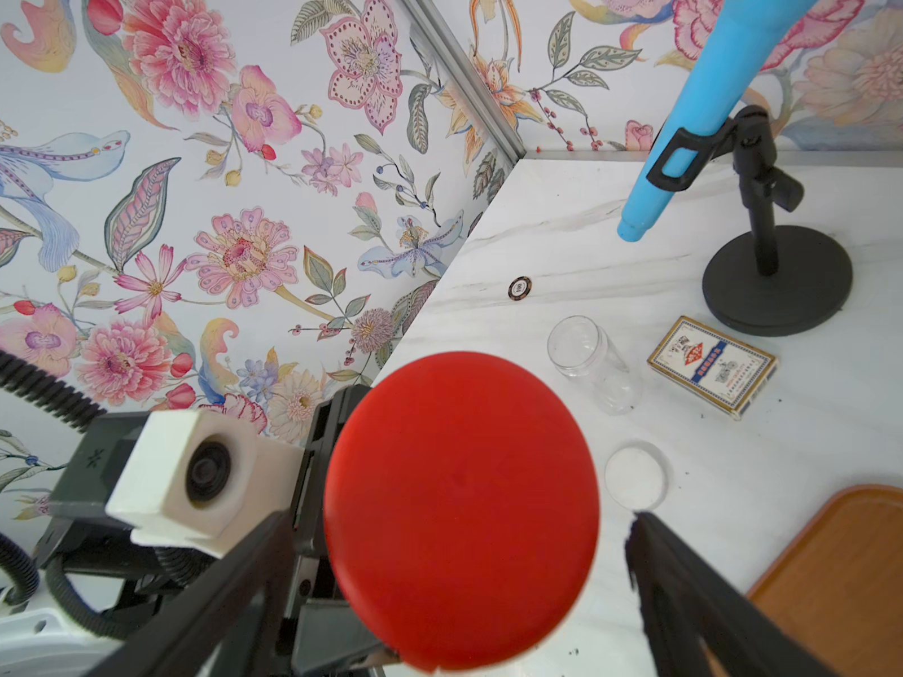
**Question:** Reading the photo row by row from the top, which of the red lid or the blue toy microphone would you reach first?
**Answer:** The blue toy microphone.

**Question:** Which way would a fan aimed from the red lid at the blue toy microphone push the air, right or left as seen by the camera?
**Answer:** Right.

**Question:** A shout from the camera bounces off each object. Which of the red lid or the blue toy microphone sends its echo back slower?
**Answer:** The blue toy microphone.

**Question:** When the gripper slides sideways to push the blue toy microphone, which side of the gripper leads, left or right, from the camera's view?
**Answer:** Right.

